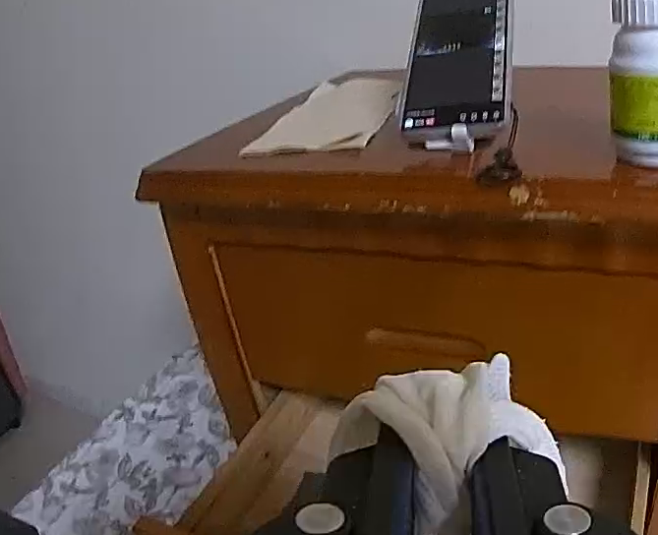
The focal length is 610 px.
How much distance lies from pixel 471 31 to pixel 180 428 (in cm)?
76.1

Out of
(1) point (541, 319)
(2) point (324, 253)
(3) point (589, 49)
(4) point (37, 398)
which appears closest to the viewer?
(1) point (541, 319)

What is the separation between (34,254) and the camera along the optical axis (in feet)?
4.584

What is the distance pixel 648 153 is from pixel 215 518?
448 millimetres

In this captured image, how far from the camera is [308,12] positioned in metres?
0.756

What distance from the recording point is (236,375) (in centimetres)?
57.0

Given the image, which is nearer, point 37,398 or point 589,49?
point 589,49

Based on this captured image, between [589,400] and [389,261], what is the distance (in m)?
0.181

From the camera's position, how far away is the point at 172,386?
1.033 metres

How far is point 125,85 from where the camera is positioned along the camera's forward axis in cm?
97.9

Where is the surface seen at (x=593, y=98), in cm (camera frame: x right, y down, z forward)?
(22.4, -14.6, 46.7)

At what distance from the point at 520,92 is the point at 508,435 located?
0.482 m

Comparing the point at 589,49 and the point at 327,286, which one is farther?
the point at 589,49

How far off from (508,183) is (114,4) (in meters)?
0.843

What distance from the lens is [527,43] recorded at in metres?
0.643

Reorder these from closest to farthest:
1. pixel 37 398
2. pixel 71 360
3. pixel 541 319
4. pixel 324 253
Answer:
pixel 541 319
pixel 324 253
pixel 71 360
pixel 37 398

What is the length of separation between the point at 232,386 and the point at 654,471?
393mm

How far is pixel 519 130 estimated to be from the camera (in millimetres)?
406

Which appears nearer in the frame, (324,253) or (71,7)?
(324,253)

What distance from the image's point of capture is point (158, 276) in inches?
46.28

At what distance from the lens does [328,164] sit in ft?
1.335

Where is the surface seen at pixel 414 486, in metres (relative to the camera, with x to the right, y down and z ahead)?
(0.013, 0.037, 0.095)

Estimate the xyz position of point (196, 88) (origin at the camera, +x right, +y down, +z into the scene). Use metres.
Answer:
(-0.216, -0.277, 0.906)
